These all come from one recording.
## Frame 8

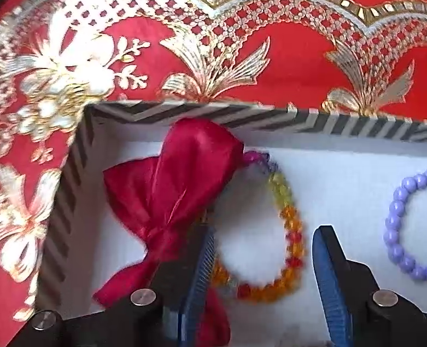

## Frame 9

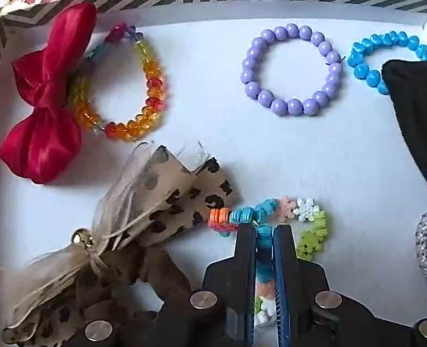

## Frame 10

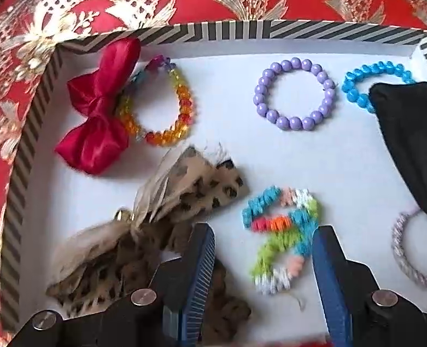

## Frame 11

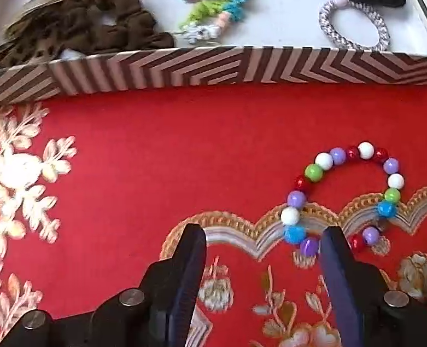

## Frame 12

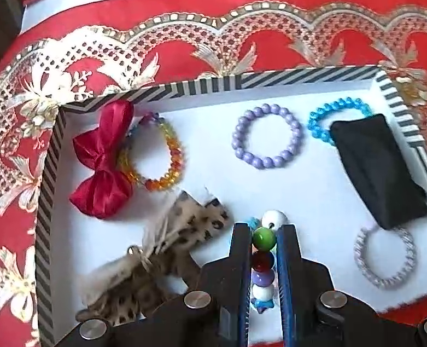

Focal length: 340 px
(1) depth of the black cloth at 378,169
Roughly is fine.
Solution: roughly 25 cm
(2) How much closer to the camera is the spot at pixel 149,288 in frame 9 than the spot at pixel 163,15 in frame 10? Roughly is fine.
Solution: 14 cm
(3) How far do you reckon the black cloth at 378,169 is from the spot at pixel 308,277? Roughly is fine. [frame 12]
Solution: roughly 19 cm
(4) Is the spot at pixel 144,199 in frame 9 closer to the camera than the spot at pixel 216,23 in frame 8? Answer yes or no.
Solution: yes
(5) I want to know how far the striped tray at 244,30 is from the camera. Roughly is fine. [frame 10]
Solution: roughly 25 cm
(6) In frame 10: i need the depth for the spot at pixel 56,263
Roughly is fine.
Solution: roughly 18 cm
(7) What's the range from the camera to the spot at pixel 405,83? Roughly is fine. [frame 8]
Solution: roughly 20 cm
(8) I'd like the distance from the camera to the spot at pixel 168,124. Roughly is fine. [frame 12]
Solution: roughly 32 cm
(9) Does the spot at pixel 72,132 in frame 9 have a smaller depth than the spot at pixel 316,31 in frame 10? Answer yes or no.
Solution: yes
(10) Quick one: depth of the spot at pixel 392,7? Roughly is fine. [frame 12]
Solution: roughly 36 cm
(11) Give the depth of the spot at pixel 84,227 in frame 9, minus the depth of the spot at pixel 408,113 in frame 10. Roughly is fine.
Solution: -4 cm
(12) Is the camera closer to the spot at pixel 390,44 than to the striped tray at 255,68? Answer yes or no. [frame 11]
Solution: no
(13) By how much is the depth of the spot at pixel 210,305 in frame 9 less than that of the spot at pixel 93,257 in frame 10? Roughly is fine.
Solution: 10 cm
